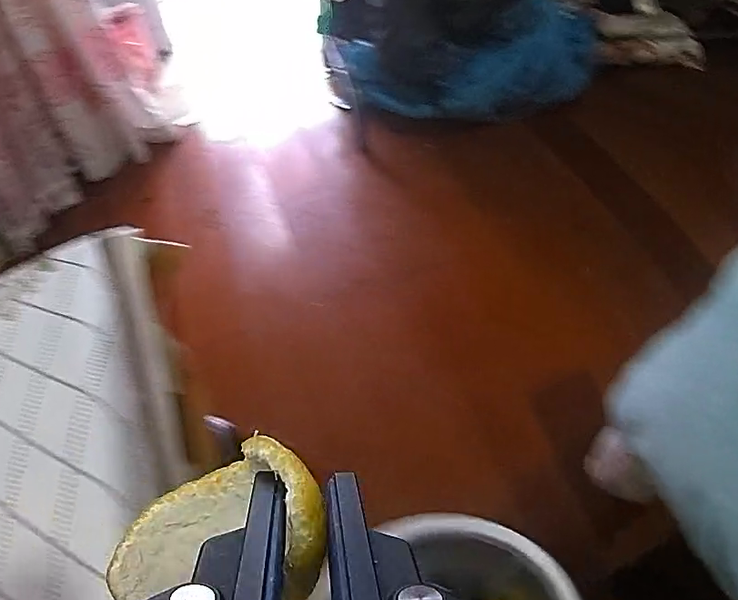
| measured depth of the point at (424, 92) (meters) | 1.14 |
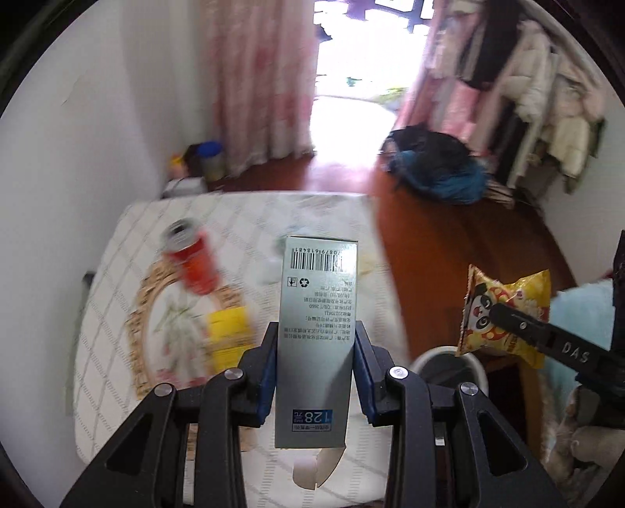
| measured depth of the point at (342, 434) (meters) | 0.09 |
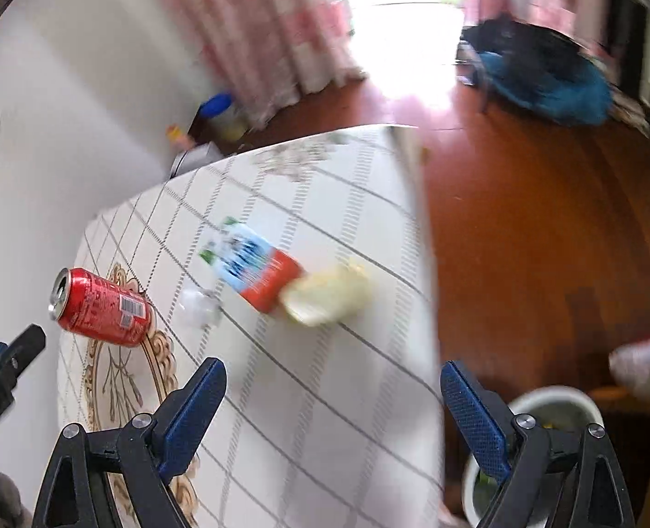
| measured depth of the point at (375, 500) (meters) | 0.15 |
